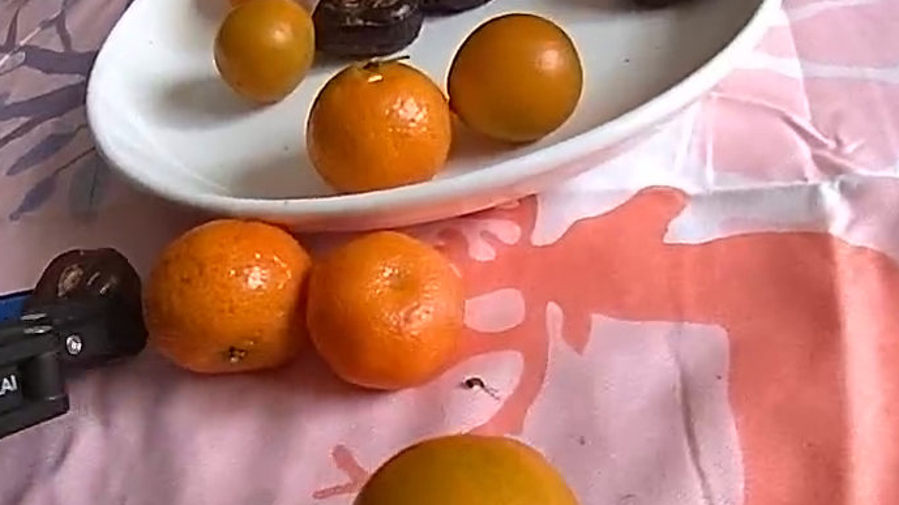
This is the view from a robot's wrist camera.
<question>Dragging the white plate at pixel (174,131) to the right in the image: toward the centre or away from the centre?
1: toward the centre
2: away from the centre</question>
<answer>1</answer>
<question>To tow the white plate at pixel (174,131) toward the nearer side edge of the picture, do you pull it right?
1: no
2: yes</question>
<answer>1</answer>
